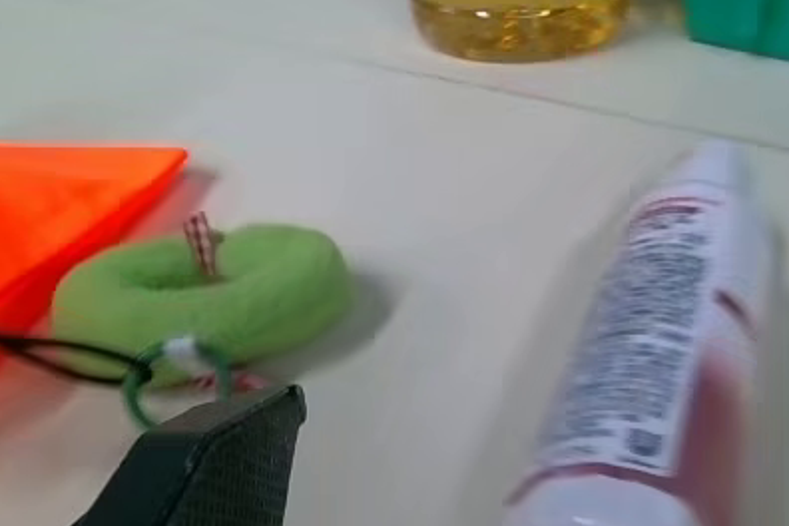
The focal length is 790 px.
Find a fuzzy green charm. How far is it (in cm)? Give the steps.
Position in the image: (140, 295)
Edges: (53, 321), (349, 280)
Apparent size = sqrt((349 - 53)^2 + (321 - 280)^2) = 299 px
Actual size ≈ 6.9 cm
Depth = focal length * actual size / apparent size = 790 * 6.9 / 299 = 18.2 cm
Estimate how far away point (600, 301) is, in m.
0.165
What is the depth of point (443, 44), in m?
0.344
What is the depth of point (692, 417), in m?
0.131
